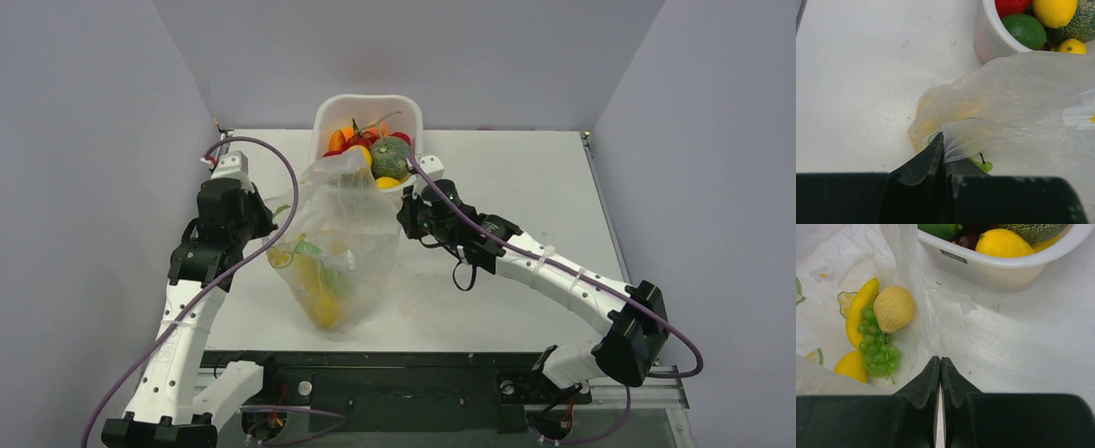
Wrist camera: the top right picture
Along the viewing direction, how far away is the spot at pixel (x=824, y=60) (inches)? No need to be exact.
Roughly 15 inches from the viewpoint.
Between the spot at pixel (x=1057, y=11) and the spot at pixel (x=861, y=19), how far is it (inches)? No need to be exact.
I'd say 14 inches.
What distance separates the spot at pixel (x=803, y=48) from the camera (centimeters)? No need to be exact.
About 38 centimeters.
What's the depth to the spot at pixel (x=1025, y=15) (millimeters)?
Looks like 313 millimeters.
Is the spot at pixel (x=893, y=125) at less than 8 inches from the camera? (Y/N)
N
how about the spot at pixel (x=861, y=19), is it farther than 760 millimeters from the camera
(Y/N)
N
